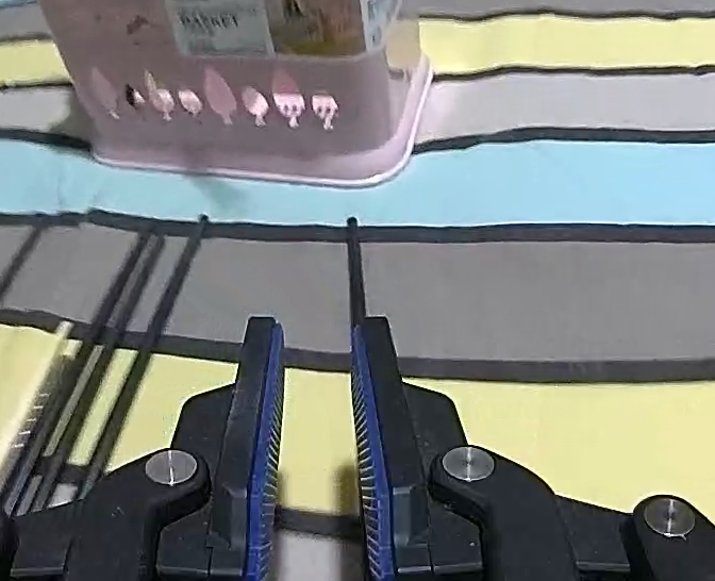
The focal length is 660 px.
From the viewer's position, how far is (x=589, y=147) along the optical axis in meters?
0.238

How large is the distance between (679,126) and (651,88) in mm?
28

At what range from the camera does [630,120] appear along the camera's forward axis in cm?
24.4

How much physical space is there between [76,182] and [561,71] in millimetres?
222

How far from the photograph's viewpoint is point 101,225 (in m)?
0.248

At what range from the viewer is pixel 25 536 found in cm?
7.0

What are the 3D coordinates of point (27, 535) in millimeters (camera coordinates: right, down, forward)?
(-40, 32, 70)

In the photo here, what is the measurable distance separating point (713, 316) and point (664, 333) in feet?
0.060

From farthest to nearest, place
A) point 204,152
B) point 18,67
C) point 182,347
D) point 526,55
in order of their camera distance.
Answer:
point 18,67, point 526,55, point 204,152, point 182,347

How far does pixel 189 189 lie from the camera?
0.255 meters

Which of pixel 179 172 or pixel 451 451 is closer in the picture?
pixel 451 451

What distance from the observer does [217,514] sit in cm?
7.7

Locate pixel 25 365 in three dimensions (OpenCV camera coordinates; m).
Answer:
(-0.115, 0.030, 0.209)

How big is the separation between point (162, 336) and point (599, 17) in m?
0.256

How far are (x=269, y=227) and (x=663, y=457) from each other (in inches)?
6.10

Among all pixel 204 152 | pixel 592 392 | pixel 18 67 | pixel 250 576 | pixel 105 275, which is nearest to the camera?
pixel 250 576

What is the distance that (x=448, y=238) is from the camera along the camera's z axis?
0.728 feet

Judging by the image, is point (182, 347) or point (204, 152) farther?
point (204, 152)

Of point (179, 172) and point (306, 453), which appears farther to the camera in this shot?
point (179, 172)

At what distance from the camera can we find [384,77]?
0.222 m

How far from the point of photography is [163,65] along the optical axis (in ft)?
0.749

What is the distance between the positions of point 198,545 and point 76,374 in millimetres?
154

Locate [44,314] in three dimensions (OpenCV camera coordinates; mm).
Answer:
(-115, 12, 223)
